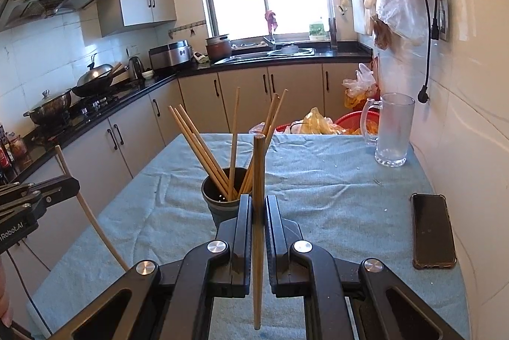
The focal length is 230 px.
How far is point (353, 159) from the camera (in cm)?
49.6
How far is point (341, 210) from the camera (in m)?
0.37
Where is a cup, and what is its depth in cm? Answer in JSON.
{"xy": [397, 107], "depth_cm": 39.0}
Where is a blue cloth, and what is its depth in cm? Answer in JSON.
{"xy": [350, 205], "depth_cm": 37.9}
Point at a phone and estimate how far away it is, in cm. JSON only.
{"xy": [432, 230], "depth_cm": 27.0}
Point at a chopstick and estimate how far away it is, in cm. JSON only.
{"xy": [203, 156], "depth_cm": 33.6}
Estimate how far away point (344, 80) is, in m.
1.25
